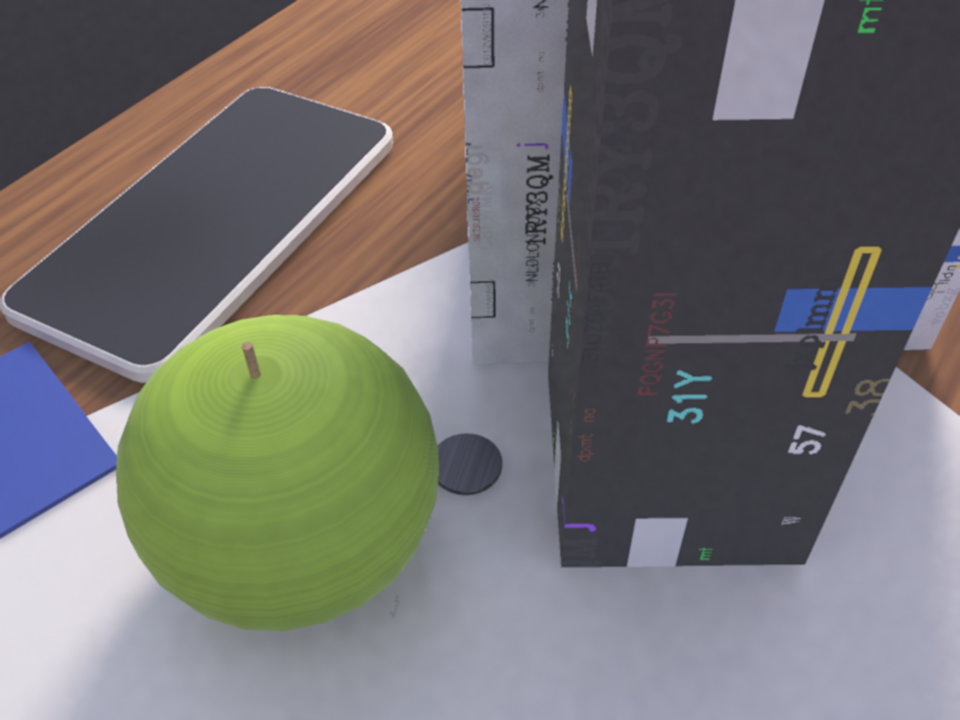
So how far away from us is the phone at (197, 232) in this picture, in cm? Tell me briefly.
36.5 centimetres from the camera.
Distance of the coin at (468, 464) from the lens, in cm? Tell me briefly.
Looks like 30.0 centimetres.
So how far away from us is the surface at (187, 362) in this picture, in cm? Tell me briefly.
I'd say 23.6 centimetres.
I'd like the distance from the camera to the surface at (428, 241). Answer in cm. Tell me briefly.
37.3 centimetres.
